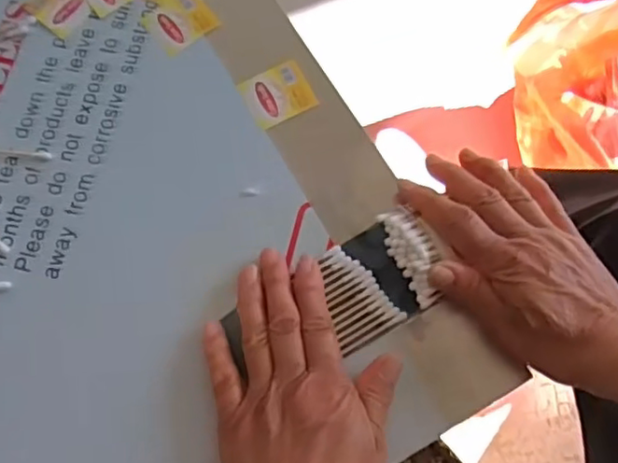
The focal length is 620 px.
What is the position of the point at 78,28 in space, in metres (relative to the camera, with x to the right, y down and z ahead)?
(-0.162, -0.143, 0.440)

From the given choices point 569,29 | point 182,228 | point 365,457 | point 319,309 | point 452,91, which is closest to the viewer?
point 365,457

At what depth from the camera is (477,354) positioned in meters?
0.367

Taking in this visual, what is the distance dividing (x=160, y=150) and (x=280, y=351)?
0.531 feet

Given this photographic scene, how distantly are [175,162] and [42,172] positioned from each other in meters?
0.087

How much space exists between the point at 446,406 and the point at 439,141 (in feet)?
2.391

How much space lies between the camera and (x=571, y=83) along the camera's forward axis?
838mm

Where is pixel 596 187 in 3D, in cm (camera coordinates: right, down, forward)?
(23.8, -3.7, 51.5)

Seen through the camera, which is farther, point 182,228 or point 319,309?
point 182,228

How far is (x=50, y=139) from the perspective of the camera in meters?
0.419

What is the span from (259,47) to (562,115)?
46.1cm

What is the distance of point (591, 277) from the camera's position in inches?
13.43

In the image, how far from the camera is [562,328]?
0.321 meters

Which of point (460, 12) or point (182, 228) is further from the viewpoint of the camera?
point (460, 12)

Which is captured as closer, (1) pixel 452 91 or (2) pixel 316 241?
(2) pixel 316 241

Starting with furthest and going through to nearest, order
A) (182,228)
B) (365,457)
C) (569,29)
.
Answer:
(569,29), (182,228), (365,457)

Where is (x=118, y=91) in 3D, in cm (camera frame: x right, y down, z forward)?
(-13.1, -9.6, 42.8)

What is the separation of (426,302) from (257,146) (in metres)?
0.156

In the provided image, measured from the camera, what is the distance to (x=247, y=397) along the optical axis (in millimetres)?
347

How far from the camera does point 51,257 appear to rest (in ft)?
1.308

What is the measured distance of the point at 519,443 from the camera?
770 millimetres

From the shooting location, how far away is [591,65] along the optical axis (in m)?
0.850

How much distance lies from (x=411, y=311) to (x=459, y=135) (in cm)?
68.9
